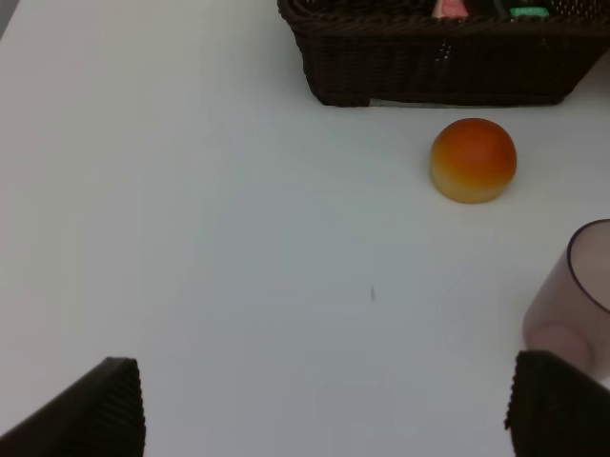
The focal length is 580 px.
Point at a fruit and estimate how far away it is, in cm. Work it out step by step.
Pixel: (474, 160)
Endpoints: (430, 160), (517, 160)
Span in the image = 517 − 430 = 87 px
Physical span ≈ 6.6 cm
Distance from the camera = focal length × physical span / span in the image = 580 × 6.6 / 87 = 44.0 cm
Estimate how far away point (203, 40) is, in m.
0.582
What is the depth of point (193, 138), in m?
0.504
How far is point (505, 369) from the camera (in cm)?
38.4
